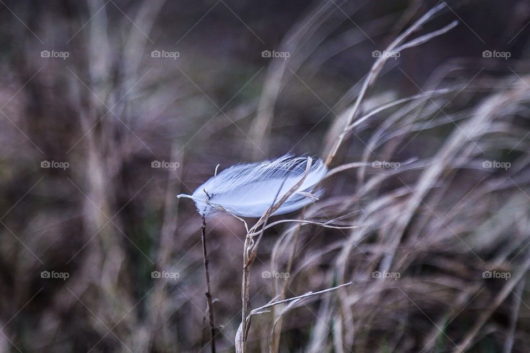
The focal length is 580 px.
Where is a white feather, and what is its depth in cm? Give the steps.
Pixel: (260, 187)
Edges: (177, 196), (325, 173)
Size in pixels = sqrt((325 - 177)^2 + (196 - 173)^2) = 150 px
Actual size ≈ 6.8 cm
Distance from the camera = focal length * actual size / size in pixels = 580 * 6.8 / 150 = 26.3 cm
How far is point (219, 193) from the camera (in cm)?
26.3
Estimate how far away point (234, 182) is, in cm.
26.5
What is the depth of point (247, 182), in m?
0.264
